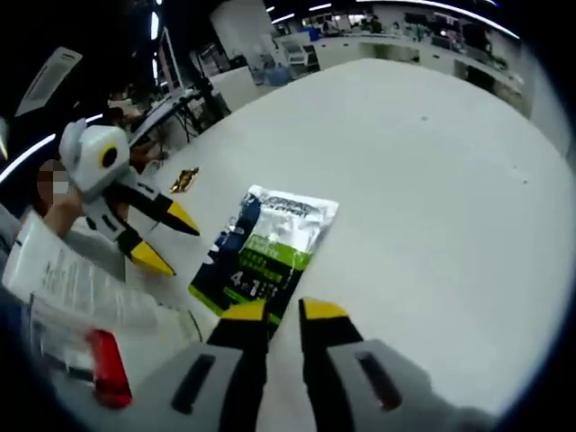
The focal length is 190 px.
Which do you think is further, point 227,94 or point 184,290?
point 227,94

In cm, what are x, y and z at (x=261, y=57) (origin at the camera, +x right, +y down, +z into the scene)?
(-48.8, -305.8, 269.6)

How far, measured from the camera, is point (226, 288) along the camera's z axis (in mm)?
175

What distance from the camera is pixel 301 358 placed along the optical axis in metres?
0.118

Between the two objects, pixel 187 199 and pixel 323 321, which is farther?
pixel 187 199

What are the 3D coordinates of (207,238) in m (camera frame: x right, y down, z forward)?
(-0.100, 0.030, 0.224)

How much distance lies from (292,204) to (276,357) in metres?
0.158

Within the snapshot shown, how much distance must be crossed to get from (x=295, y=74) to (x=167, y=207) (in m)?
3.452

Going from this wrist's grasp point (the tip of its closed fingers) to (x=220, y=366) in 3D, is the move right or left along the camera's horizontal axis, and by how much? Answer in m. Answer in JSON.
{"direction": "left", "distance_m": 0.034}

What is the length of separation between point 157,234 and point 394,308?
0.346 m

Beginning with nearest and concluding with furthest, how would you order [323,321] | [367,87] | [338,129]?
[323,321] → [338,129] → [367,87]

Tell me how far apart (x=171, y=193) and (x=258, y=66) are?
3.923 meters

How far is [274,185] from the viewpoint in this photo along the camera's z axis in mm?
242

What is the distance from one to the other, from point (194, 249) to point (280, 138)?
0.228 m

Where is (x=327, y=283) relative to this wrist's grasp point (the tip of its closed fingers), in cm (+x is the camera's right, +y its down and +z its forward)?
(2.3, 0.3, 2.3)

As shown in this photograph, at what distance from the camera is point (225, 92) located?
1508 millimetres

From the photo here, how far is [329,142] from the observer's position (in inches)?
10.35

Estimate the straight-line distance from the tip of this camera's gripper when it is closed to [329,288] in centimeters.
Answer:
3.3

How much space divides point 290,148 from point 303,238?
0.160 meters

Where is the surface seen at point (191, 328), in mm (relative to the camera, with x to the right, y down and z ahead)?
(-78, 93, 120)

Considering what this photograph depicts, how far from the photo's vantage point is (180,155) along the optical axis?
44.4cm

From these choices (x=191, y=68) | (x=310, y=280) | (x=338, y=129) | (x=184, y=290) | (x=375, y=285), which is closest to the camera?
(x=375, y=285)

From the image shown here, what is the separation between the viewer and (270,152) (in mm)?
292

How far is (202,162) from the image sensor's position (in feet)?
1.174

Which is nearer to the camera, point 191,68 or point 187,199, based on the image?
point 187,199

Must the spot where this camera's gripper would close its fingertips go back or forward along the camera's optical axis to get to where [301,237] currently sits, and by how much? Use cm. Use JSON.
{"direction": "forward", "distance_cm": 5.8}

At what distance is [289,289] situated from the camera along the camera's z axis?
0.157 m
